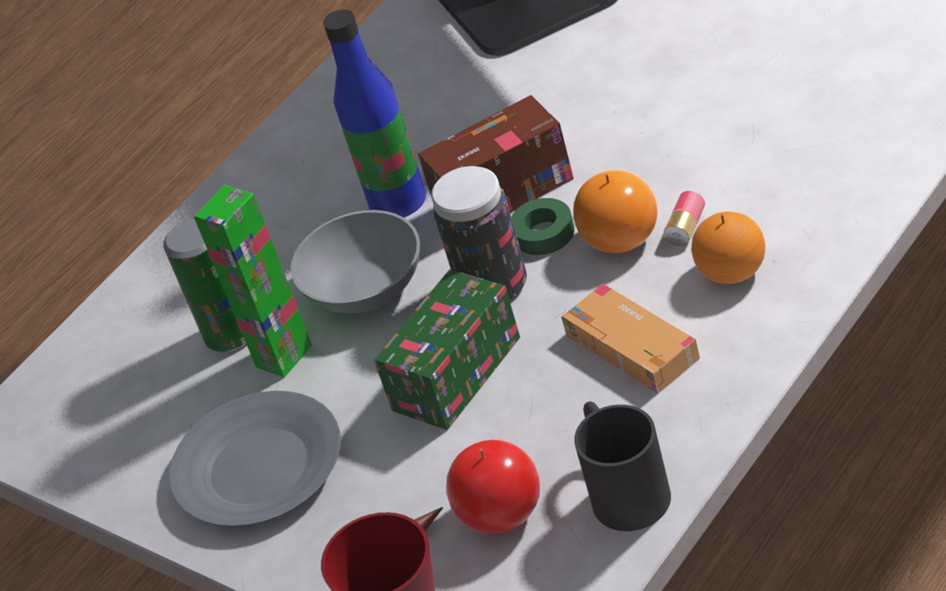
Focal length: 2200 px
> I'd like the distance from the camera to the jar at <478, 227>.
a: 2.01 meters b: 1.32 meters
a
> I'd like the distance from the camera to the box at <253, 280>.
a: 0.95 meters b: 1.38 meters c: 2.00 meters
c
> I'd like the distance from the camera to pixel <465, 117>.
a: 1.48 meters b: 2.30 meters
b
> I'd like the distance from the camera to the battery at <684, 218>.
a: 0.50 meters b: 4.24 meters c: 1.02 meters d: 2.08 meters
d
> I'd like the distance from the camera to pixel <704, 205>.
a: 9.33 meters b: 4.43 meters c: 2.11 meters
c
